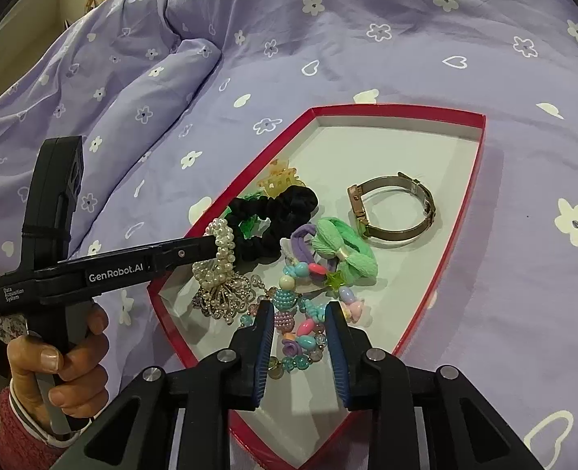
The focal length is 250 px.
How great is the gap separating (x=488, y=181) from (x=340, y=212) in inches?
5.02

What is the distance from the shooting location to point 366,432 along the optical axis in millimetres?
93

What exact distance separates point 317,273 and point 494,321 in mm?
112

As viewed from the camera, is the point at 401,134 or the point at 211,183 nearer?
the point at 401,134

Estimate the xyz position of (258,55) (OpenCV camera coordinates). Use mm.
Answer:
(-71, -403, 456)

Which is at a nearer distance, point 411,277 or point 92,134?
point 411,277

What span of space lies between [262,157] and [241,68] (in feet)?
1.259

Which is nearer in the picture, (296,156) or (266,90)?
(296,156)

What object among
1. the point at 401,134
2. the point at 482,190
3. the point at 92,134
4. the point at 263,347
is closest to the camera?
the point at 263,347

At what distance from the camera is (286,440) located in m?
0.105

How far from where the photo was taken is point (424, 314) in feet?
0.392

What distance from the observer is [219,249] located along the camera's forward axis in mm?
186

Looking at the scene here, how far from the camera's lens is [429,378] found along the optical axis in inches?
2.57

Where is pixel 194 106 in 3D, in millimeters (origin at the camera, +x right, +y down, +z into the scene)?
(-241, -327, 545)

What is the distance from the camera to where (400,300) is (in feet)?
0.430

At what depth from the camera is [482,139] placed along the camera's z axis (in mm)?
138

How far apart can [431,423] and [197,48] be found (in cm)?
81.3

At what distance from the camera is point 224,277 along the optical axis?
18.3 cm

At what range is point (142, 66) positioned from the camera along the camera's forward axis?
58.1cm

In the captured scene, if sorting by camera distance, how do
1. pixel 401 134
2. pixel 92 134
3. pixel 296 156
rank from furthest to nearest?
pixel 92 134
pixel 296 156
pixel 401 134

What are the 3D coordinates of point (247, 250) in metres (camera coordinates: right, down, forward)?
(-0.032, 0.012, 0.194)

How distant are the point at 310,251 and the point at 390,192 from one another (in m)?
0.079

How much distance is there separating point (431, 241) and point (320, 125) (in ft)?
0.717
